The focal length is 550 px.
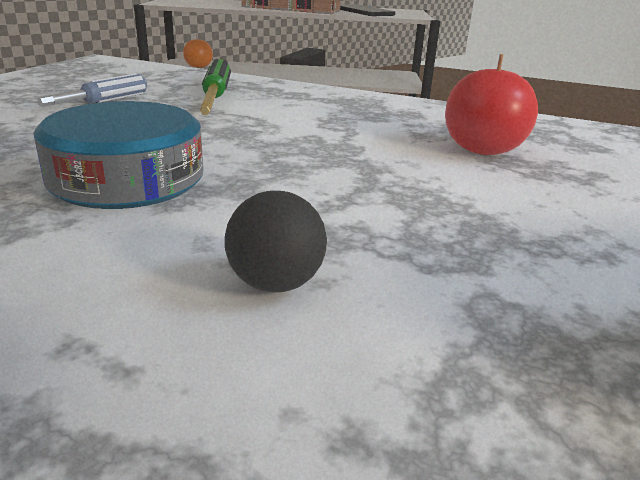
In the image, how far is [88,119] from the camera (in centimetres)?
29.1

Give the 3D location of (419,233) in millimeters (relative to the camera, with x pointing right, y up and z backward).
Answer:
(49, 3, -269)

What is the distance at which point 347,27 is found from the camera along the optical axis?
3846mm

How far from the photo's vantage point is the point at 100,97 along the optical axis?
44.2 centimetres

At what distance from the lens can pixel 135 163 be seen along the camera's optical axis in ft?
0.871

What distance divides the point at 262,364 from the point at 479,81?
0.251 m

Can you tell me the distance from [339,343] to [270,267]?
0.119 ft

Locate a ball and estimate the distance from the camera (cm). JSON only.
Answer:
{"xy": [275, 241], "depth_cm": 19.4}

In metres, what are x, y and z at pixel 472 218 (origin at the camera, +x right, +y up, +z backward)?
(0.080, 0.011, -0.286)

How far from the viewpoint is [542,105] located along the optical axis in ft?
11.138

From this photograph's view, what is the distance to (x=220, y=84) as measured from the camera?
0.468 m

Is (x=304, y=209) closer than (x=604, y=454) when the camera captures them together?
No

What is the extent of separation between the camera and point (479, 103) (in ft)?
1.130

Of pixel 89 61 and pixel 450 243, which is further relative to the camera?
pixel 89 61

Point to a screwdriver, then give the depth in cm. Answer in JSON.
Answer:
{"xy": [100, 90], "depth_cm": 44.0}

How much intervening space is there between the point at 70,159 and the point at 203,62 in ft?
3.408

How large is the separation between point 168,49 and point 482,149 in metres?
1.135

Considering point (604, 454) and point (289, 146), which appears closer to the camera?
point (604, 454)

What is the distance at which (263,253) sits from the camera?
194 mm
